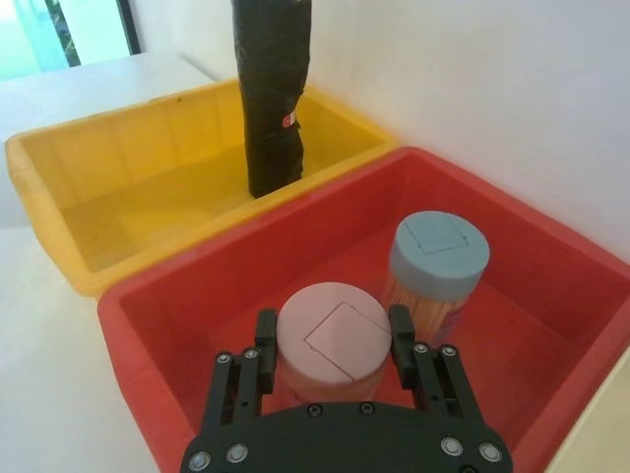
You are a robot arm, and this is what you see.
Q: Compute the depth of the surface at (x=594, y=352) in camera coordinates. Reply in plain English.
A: The camera is 176 mm from the surface at (x=594, y=352).
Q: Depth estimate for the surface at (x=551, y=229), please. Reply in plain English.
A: Close to 239 mm.
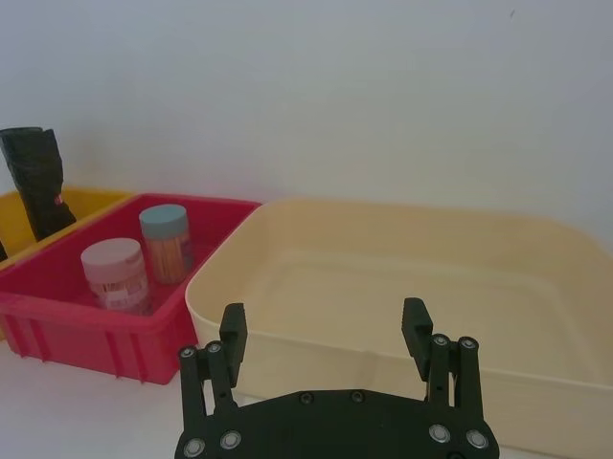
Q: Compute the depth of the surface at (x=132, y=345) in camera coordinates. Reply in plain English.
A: The camera is 281 mm from the surface at (x=132, y=345).
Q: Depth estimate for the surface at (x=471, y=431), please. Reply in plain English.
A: Close to 100 mm.
